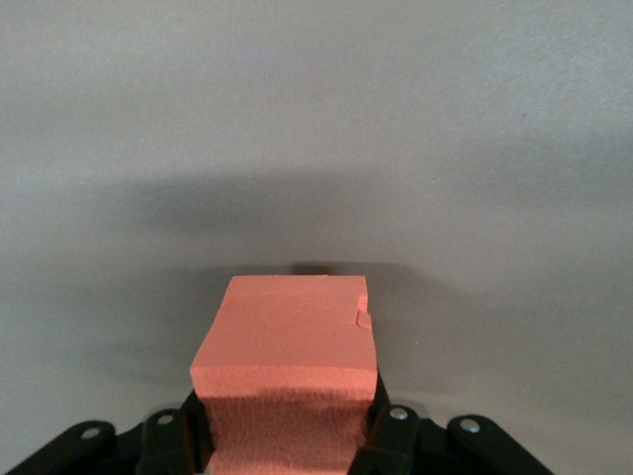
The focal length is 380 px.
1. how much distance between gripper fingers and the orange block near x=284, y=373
42 millimeters
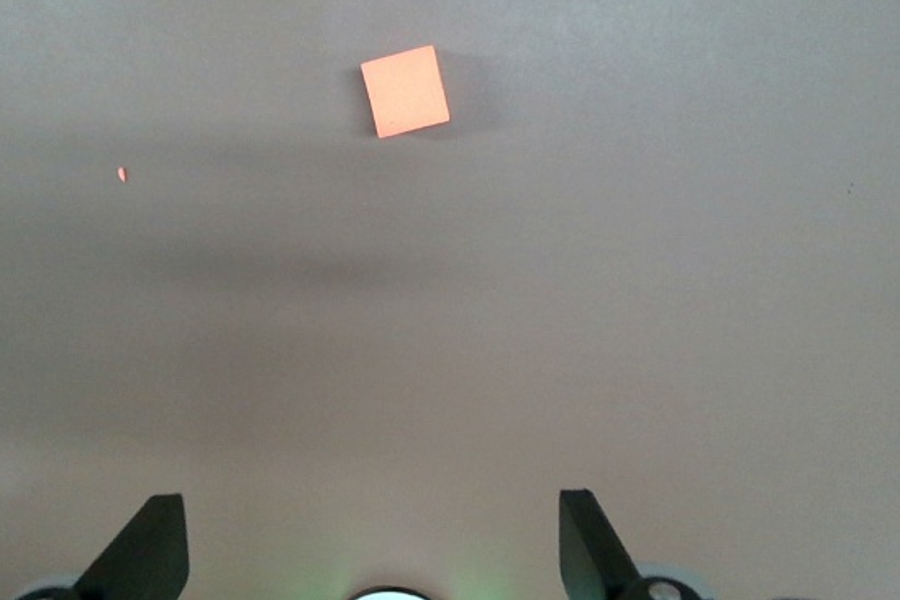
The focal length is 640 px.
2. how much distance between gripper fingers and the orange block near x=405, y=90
400 millimeters
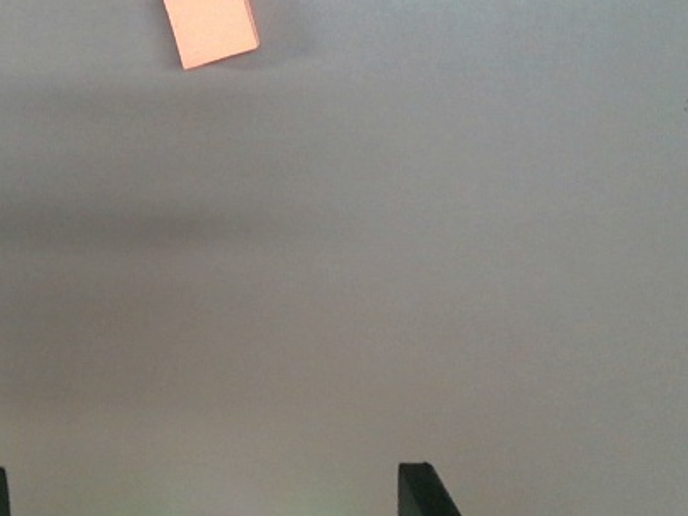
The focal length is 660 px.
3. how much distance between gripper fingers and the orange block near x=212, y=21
405 millimeters
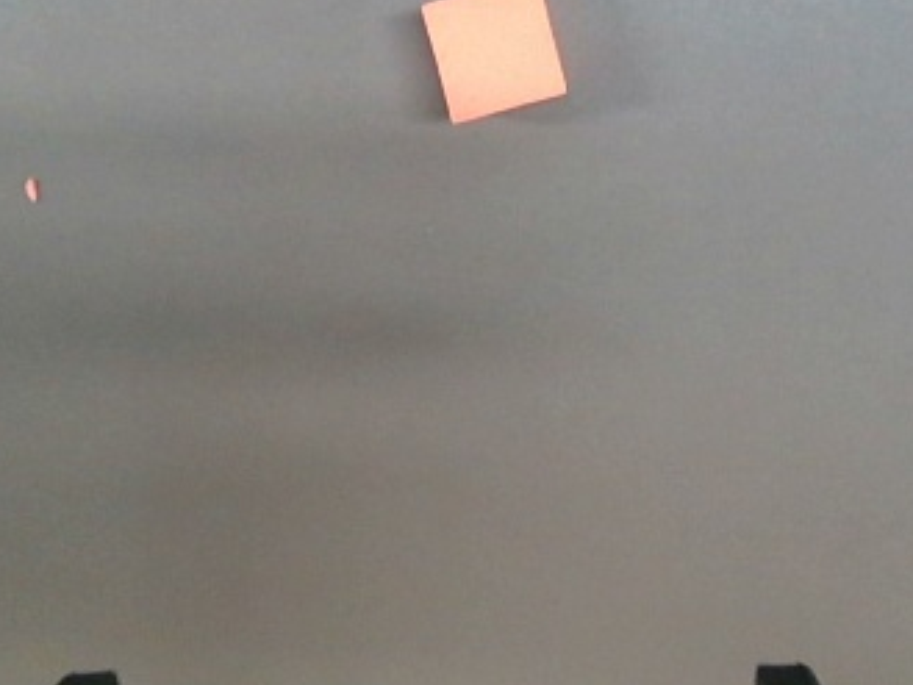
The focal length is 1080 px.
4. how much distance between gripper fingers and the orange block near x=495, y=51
411 millimeters
